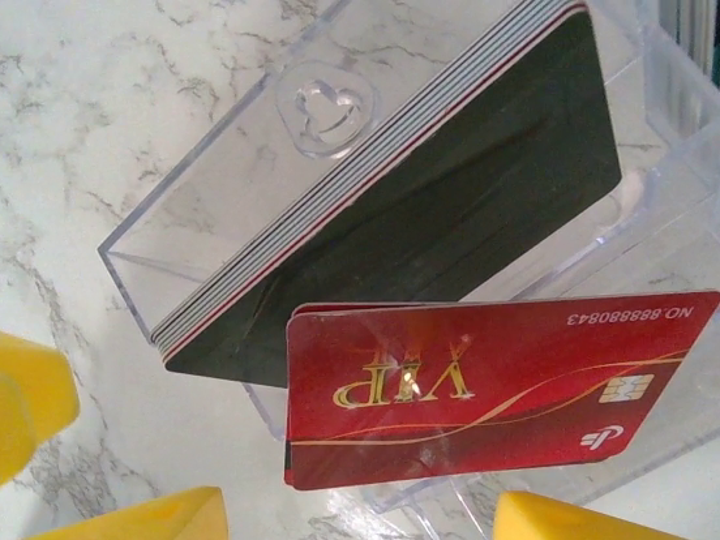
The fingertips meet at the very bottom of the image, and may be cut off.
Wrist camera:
**Question:** In the image seen by the wrist camera, must the arm shift upward or downward to aim at the red credit card near (414, 391)?
**Answer:** up

**Question:** is the red credit card near (414, 391) left of the jaws
True or false?
**Answer:** False.

**Question:** How much approach distance remains between the fingertips and the red credit card near (414, 391) (meters)? Number only.
**Answer:** 0.018

